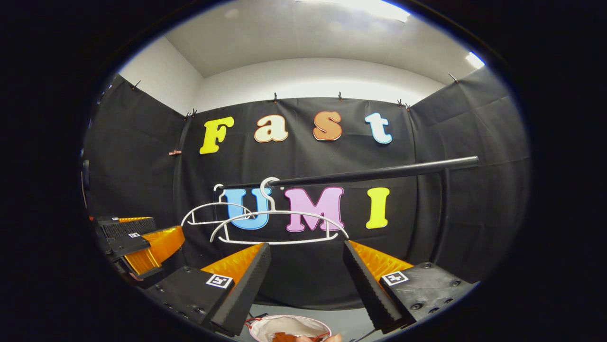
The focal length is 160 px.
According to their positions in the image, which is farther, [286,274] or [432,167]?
[286,274]

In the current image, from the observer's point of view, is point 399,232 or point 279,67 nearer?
point 399,232

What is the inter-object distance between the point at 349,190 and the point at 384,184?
0.248 meters

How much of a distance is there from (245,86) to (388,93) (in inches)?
59.52

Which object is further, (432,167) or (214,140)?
(214,140)

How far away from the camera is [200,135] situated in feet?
2.999

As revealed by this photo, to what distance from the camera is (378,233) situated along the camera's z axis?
2.765 ft

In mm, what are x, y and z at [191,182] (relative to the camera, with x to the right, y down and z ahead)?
(-791, 61, 852)

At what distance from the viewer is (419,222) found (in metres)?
0.806

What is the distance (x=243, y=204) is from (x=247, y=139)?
1.542 ft

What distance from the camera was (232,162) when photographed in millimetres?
913

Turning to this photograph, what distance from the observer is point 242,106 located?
0.985 meters

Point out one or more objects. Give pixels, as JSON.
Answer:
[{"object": "hamper", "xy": [289, 327]}]

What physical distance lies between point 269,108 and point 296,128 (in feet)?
0.944

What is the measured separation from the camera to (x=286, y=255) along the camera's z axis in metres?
0.837

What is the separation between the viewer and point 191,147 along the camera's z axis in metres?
0.889

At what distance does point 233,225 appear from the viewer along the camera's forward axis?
86.9 cm

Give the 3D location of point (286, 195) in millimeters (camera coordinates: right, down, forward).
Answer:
(-108, 136, 878)
